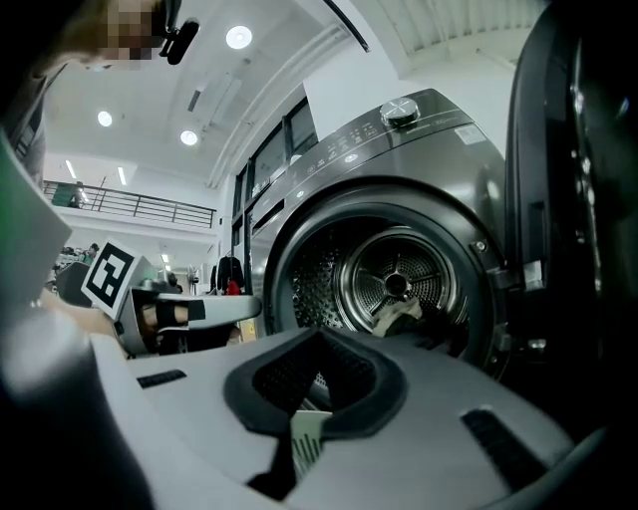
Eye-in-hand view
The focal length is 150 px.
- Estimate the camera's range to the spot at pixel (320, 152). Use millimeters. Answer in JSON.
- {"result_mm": 286}
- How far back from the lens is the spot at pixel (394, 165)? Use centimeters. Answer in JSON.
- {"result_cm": 18.9}
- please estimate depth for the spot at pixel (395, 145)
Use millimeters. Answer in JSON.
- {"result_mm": 190}
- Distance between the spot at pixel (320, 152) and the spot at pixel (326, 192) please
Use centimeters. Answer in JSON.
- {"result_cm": 10.3}
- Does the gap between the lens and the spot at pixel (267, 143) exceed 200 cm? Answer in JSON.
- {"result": true}
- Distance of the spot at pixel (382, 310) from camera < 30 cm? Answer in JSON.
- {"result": false}
